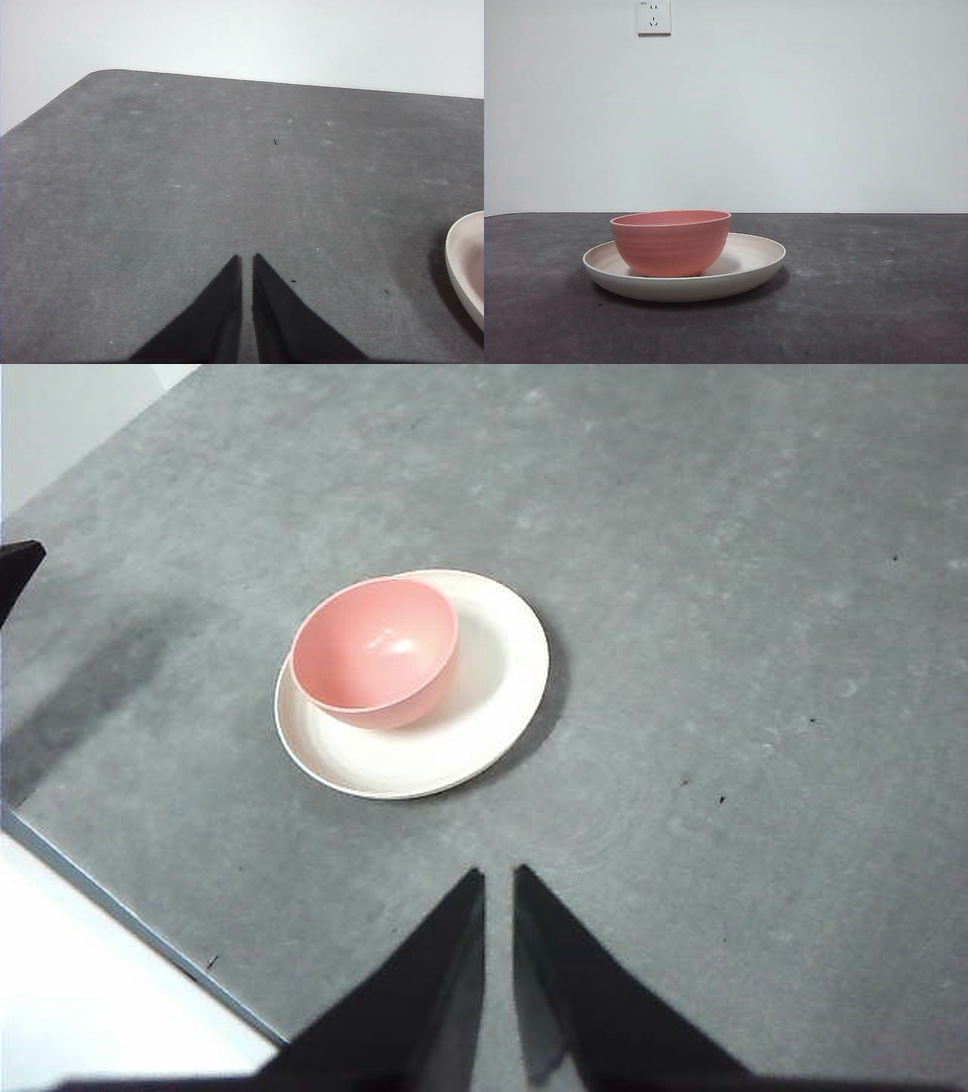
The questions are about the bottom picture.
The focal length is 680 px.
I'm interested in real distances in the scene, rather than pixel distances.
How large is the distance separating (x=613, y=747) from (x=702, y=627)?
117 millimetres

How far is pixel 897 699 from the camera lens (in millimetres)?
440

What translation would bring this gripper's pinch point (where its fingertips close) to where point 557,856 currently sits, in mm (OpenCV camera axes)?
(37, 51, 298)

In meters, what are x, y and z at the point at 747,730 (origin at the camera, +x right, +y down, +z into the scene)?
(0.164, 0.003, 0.445)

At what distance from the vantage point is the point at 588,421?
64.3 cm

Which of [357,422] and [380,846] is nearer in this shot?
[380,846]

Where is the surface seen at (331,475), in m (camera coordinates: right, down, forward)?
(-0.160, -0.244, 0.667)

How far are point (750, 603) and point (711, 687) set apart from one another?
0.08m

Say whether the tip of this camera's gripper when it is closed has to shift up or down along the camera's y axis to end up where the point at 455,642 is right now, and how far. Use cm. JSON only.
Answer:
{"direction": "up", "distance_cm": 8.6}

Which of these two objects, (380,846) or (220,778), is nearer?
(380,846)

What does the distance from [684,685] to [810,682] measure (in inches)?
3.17

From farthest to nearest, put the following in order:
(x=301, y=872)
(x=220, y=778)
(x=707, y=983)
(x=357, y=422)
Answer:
(x=357, y=422) > (x=220, y=778) > (x=301, y=872) > (x=707, y=983)

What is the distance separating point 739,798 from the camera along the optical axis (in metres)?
0.42

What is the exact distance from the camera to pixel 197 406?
77.8 cm

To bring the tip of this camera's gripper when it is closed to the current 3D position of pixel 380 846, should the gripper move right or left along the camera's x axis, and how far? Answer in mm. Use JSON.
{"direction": "left", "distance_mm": 77}

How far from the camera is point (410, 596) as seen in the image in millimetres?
491

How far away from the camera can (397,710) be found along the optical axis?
0.45 meters

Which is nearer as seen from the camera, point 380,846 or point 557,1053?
point 557,1053

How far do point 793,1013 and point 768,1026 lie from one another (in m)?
0.01

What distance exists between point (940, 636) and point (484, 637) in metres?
0.31

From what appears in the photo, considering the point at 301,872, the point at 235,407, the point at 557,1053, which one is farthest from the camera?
the point at 235,407

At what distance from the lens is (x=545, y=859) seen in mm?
421

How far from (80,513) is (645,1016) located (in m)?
0.81

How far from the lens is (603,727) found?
0.46 metres

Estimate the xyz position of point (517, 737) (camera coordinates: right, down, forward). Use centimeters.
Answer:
(1.5, 0.7, 46.2)

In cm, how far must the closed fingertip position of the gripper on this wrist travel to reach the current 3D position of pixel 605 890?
29.7

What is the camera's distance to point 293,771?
492mm
